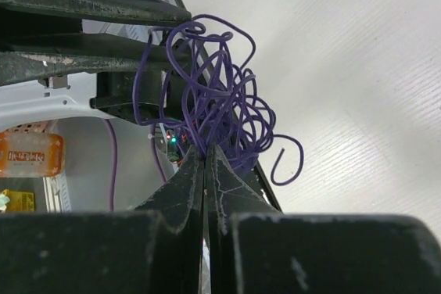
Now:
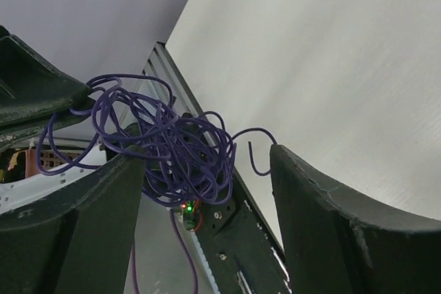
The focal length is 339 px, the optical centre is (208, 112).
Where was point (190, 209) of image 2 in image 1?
[174, 140]
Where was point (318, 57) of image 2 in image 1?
[349, 1]
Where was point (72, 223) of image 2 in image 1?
on the gripper
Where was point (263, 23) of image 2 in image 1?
out of view
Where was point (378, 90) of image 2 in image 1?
[411, 47]
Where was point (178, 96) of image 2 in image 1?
hidden
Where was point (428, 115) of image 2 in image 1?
out of view
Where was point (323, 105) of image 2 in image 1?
[344, 54]
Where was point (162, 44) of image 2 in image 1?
out of view
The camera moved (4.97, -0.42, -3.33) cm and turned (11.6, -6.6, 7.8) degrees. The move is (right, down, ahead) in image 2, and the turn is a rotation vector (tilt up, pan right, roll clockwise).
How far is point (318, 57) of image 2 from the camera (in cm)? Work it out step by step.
Same point in image 1: (349, 1)
Lens distortion: small
With the camera's turn undone = (349, 1) rotated by (-11.6, 6.6, -7.8) degrees = (376, 49)
Disparity in x = 376 - 318 = 58 px
Pixels from centre = 376 - 208 = 168 px
Depth = (focal length * move right - pixels from centre * move ahead) / disparity = (339 * 4.97 - 168 * (-3.33)) / 58 = (1684.83 - (-559.44)) / 58 = 2244.27 / 58 = 38.7 cm
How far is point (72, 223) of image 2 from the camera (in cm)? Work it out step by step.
Same point in image 1: it moves with the camera, so can't triangulate
Estimated depth ≈ 7.2 cm
